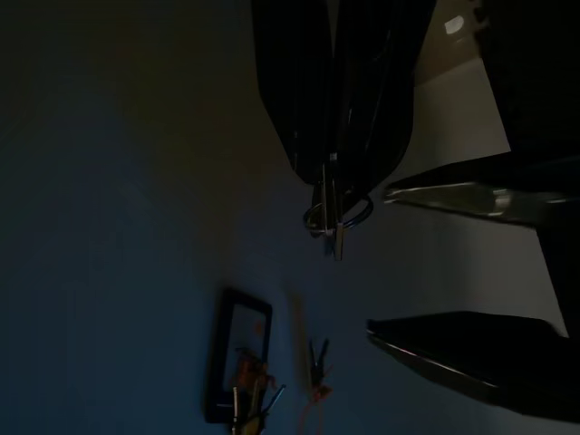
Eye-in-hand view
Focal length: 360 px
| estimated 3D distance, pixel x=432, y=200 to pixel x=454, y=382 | 5.0cm. |
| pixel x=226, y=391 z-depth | 29.0cm. |
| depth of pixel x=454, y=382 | 9.8cm. |
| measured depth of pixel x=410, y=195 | 10.3cm. |
